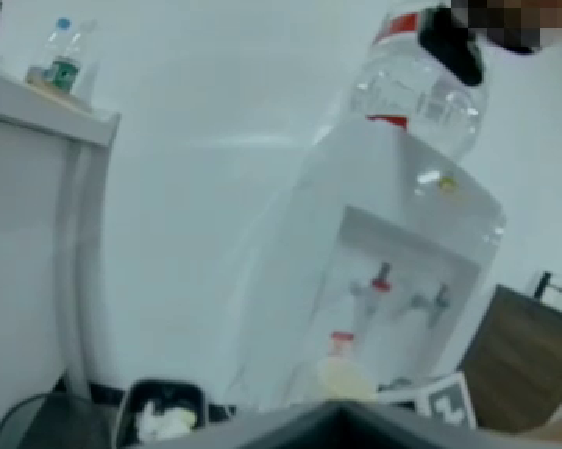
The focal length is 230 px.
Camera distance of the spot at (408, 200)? approx. 24 centimetres
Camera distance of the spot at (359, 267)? approx. 27 centimetres
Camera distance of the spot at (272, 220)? approx. 56 centimetres
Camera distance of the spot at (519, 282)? approx. 74 centimetres
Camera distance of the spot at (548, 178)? approx. 70 centimetres
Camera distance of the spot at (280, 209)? approx. 56 centimetres
